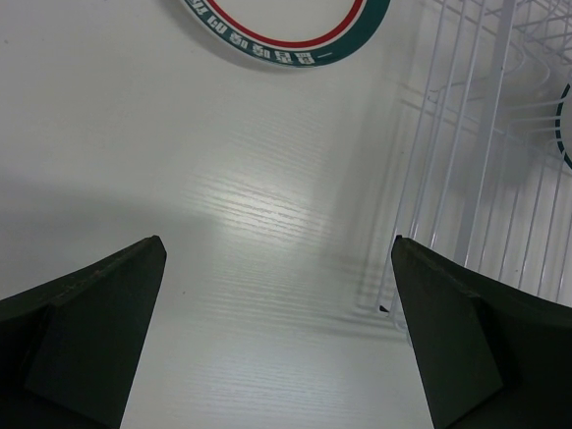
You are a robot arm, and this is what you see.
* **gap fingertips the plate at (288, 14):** 226 mm
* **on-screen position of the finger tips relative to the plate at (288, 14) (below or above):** below
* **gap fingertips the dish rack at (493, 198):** 328 mm
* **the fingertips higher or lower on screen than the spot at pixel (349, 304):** higher
